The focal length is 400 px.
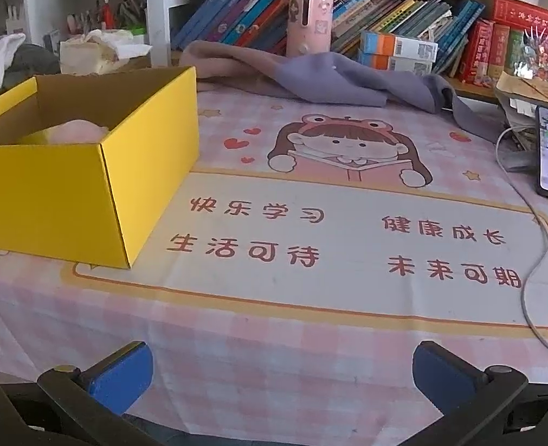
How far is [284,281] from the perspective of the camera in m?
0.325

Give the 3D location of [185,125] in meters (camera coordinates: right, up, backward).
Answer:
(-0.097, 0.107, -0.428)

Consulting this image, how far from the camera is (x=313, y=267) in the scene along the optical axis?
0.339 metres

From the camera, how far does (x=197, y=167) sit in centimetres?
47.7

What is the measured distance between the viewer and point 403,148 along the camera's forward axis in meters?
0.546

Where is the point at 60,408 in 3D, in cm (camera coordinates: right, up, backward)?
(-4.3, -3.7, -6.7)

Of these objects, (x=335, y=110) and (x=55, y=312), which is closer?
(x=55, y=312)

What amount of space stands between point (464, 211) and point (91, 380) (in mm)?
427

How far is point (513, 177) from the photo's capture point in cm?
50.0

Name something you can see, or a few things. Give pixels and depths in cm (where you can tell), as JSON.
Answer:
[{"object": "purple cloth", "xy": [338, 77], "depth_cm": 65.2}, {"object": "white cable", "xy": [522, 293]}]

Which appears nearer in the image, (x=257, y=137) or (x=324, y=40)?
(x=257, y=137)

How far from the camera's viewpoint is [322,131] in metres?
0.577

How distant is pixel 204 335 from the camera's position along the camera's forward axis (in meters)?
0.284

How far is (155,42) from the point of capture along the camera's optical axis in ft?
2.447

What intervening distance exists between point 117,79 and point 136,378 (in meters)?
0.428

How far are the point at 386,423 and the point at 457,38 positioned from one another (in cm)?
73.8

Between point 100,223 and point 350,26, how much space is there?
663 mm

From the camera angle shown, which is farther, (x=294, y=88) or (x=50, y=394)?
(x=294, y=88)
